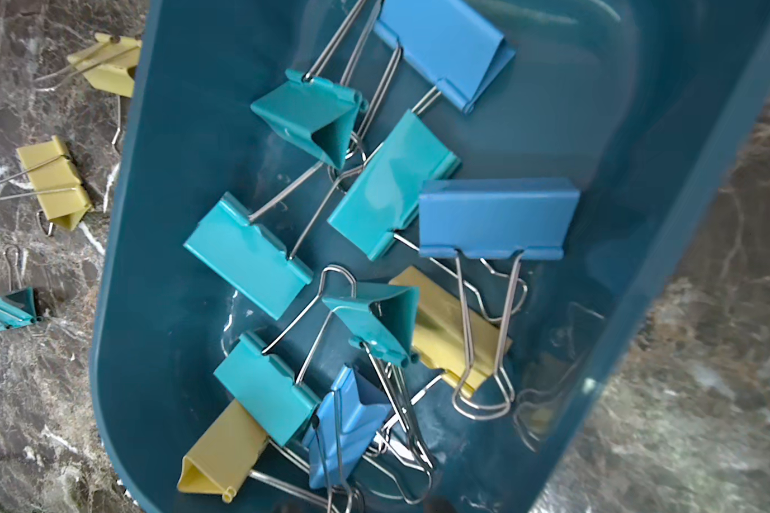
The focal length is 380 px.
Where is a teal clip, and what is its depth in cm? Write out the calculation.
Pixel: (235, 245)
Opposite edges: (228, 283), (271, 233)
Apparent size = √((271 − 228)² + (283 − 233)²) = 66 px
Physical size ≈ 2.8 cm
Distance from the camera = focal length × physical size ÷ apparent size = 380 × 2.8 ÷ 66 = 16.1 cm
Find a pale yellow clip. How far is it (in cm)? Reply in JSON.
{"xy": [56, 180], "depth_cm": 24.1}
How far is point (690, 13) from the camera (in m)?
0.10
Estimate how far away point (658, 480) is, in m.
0.14
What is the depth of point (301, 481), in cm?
18.1
